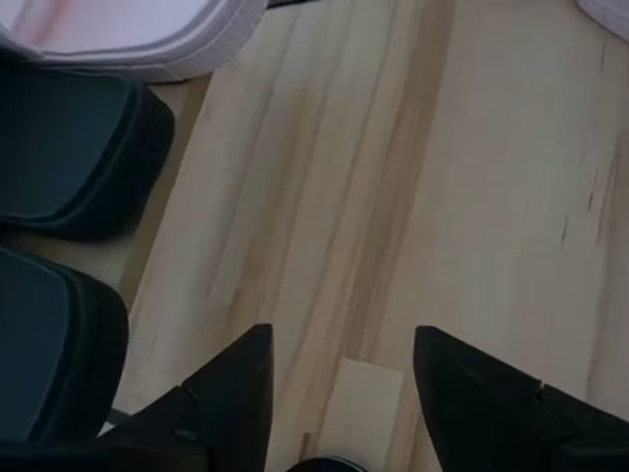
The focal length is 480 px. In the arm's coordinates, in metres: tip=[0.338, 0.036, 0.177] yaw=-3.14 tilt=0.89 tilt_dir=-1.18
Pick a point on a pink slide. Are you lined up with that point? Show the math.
Pink slide: pixel (166, 41)
Where the gripper would land, going straight down: (460, 436)
Gap right in the image: about -0.083 m
Gap up in the image: about 0.156 m
Image right, in the arm's axes = (cos(yaw), sin(yaw)) = (cos(-3.14), sin(-3.14)) = (-1.000, -0.002)
Image up, in the arm's axes = (-sin(yaw), cos(yaw)) = (0.002, -1.000)
Move = gap right * image right + gap up * image up = -0.083 * (-1.000, -0.002) + 0.156 * (0.002, -1.000) = (0.083, -0.156) m
Target = tip + move = (0.338, 0.036) + (0.083, -0.156) = (0.421, -0.120) m
Distance to move = sqrt(0.083^2 + (-0.156)^2) = 0.177 m
Lined up (within 0.02 m)? 0.177 >= 0.02, so no
